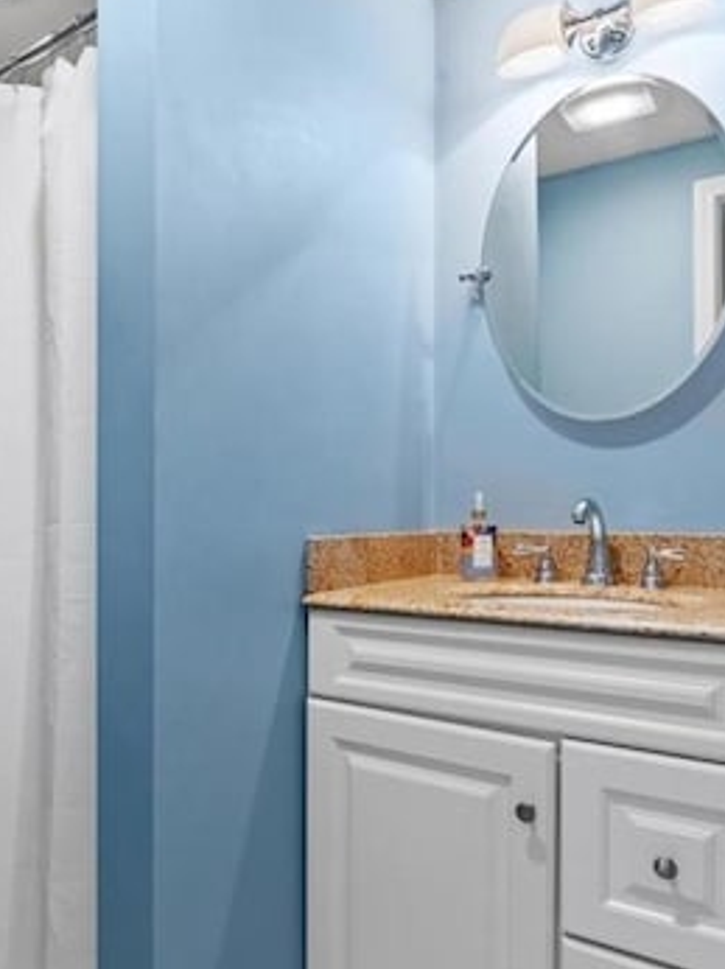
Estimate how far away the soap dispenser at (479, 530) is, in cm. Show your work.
Edge pixels: (479, 492), (479, 579)
Real size ≈ 19.2 cm
Size in pixels = 579 − 492 = 87 px
Focal length ≈ 790 px
Depth = focal length × real size / size in pixels = 790 × 19.2 / 87 = 174.3 cm
